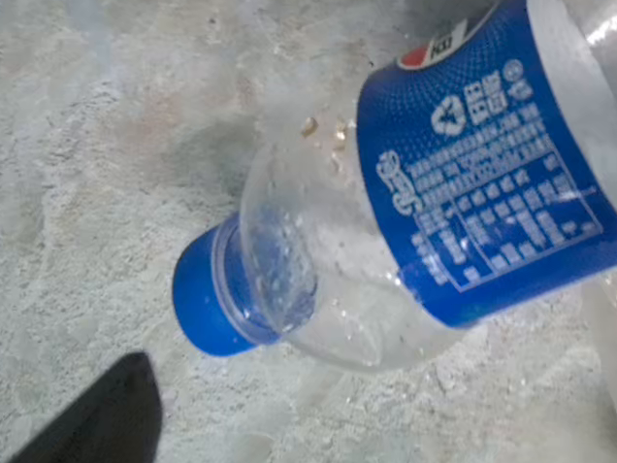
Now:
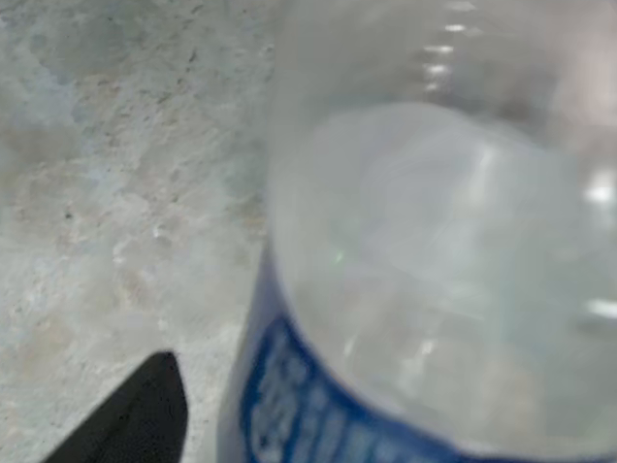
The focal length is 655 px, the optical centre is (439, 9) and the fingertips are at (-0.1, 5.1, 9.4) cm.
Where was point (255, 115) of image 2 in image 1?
out of view
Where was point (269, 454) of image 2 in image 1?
[448, 127]
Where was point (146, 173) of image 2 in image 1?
[283, 1]
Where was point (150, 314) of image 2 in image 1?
[251, 114]
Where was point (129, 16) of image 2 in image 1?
out of view
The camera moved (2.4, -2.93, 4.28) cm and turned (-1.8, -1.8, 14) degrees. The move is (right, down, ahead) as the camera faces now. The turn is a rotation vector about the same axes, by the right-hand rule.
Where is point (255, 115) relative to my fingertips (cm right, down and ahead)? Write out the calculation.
In image 1: out of view, so can't triangulate
Depth: about 12.9 cm
Right of the camera: about -3.6 cm
Down from the camera: about 1.9 cm
From the fingertips = (right, down, depth) - fingertips = (-3.6, 1.9, 12.9) - (-0.1, 5.1, 9.4) = (-3.5, -3.2, 3.5) cm
Would closing now pinch that exact spot? no
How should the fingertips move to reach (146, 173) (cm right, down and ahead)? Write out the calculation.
In image 1: (283, 1)
Lens distortion: small
With the camera's turn undone = (283, 1) rotated by (1.8, 1.8, -14) degrees = (305, 16)
Shift in x = 305 - 146 = 159 px
Pixels from centre = 305 - 439 = -134 px
Depth = (focal length * move right - pixels from centre * move ahead) / shift = (655 * 2.4 - (-134) * 4.28) / 159 = (1572 - (-573.52)) / 159 = 2145.52 / 159 = 13.5 cm
Right of the camera: about -6.0 cm
Down from the camera: about 3.2 cm
From the fingertips = (right, down, depth) - fingertips = (-6.0, 3.2, 13.5) - (-0.1, 5.1, 9.4) = (-5.9, -1.9, 4.1) cm
Would closing now pinch that exact spot? no
